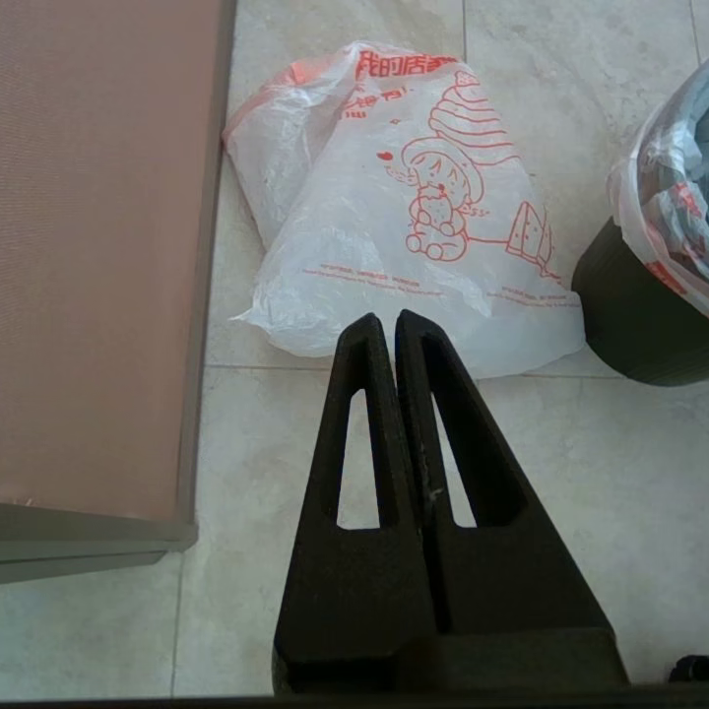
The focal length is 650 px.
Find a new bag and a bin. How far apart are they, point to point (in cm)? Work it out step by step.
New bag: at (396, 218), depth ≈ 61.7 cm
Bin: at (642, 324), depth ≈ 60.6 cm
Offset in the image plane ≈ 25.3 cm
Depth offset = 61.7 − 60.6 = 1.1 cm
Straight-line distance = √(offset in the image plane² + depth offset²) = √(25.3² + 1.1²) = 25.3 cm
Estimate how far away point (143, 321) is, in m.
0.486
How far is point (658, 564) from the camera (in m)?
0.663
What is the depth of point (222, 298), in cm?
72.7
